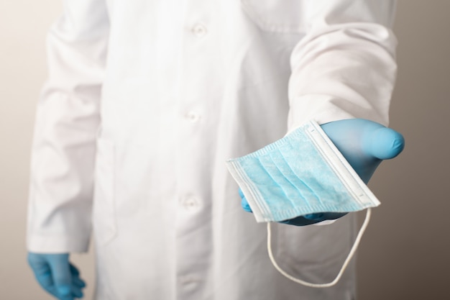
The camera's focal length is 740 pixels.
The width across the mask ear loop near 342,267 works out to 0.073 m.
The camera is separated from the blue nitrile glove near 356,153 by 0.669 m.
